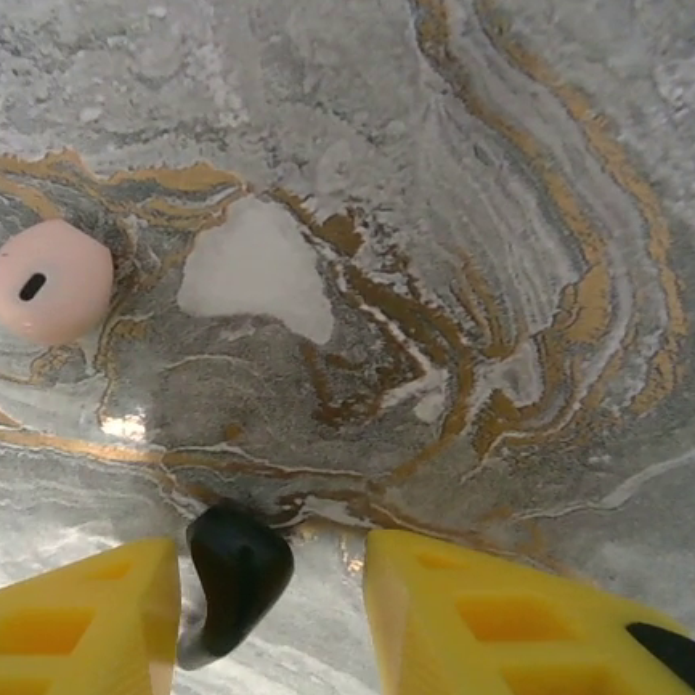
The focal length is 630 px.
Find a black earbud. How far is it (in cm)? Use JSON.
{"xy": [235, 573], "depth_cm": 8.8}
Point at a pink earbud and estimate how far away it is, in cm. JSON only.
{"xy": [32, 276], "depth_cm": 7.8}
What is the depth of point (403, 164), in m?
0.076
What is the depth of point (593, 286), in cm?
7.6
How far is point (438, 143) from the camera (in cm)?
7.4
